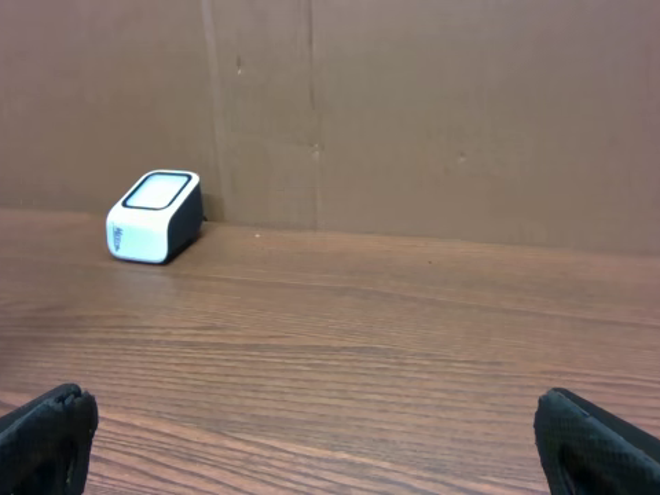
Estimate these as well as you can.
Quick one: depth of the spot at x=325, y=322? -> Roughly 44.4 cm
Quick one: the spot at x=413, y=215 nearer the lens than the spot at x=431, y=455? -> No
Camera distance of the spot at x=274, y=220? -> Roughly 67.3 cm
